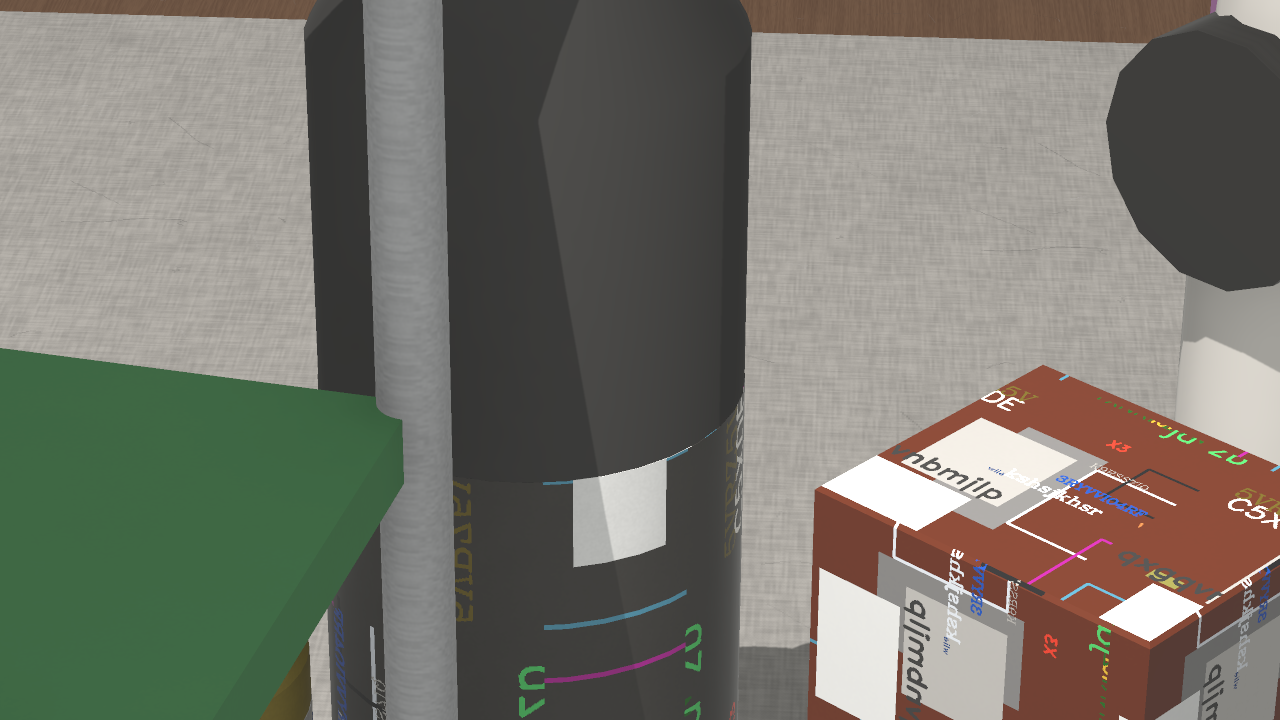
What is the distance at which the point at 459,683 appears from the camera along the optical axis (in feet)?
2.481

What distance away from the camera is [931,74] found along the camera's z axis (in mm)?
1284

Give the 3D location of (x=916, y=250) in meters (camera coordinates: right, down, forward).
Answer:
(0.086, -0.034, 1.166)

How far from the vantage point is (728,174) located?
0.726 m

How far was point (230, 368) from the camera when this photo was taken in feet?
3.597

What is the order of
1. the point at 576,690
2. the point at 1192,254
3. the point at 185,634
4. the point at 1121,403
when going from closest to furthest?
the point at 185,634 → the point at 1121,403 → the point at 576,690 → the point at 1192,254

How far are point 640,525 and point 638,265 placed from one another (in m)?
0.058

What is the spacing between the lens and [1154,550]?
2.055 ft

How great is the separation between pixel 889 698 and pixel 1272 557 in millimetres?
72

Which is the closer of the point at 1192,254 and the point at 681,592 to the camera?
the point at 681,592

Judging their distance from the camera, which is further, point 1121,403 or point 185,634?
point 1121,403

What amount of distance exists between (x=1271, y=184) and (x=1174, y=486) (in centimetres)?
24.1

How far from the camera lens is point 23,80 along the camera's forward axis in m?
1.275

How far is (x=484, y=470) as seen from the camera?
0.731m

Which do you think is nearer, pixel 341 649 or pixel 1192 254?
pixel 341 649

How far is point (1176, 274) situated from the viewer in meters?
1.152

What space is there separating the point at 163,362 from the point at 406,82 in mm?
456

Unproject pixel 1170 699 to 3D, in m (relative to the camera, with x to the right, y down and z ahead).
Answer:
(0.087, 0.056, 0.612)

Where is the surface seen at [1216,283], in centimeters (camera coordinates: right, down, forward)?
(13.8, -1.8, 89.4)

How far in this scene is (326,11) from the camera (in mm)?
720

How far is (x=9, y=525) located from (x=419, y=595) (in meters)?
0.088

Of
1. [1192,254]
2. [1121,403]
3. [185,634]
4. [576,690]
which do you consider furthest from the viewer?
[1192,254]

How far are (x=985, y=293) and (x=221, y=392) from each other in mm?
479
